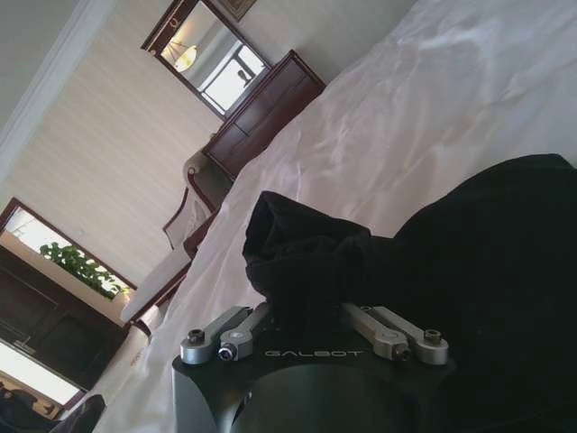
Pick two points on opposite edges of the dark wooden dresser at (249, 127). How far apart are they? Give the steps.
True span ≈ 113.0 cm
Opposite edges: (215, 162), (309, 68)
Span in the image = sqrt((309 - 215)^2 + (162 - 68)^2) = 133 px
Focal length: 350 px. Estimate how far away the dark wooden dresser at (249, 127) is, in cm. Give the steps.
Depth = focal length * true span / span in the image = 350 * 113.0 / 133 = 297.4 cm
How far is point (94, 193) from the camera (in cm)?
388.4
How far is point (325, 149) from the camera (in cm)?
74.8
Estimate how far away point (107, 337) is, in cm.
455.4
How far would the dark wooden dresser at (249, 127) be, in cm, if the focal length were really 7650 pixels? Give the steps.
Depth = focal length * true span / span in the image = 7650 * 113.0 / 133 = 6499.6 cm
